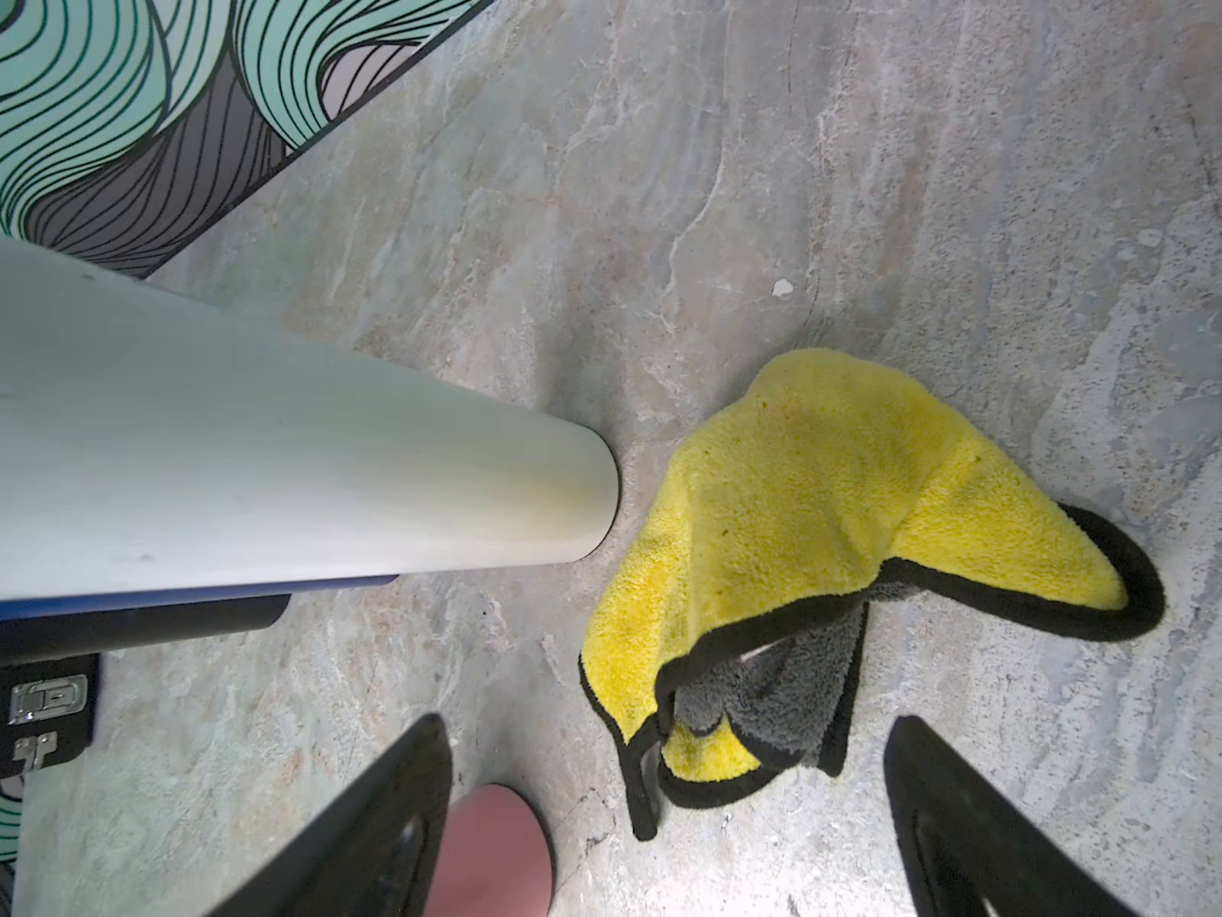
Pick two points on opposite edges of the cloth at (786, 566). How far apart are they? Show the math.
True size ≈ 16.8 cm
Endpoints: (582, 652), (1020, 469)
Size in the image = sqrt((1020 - 582)^2 + (652 - 469)^2) = 475 px
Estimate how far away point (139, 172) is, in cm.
46.8
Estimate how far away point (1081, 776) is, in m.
0.163
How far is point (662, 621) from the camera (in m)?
0.189
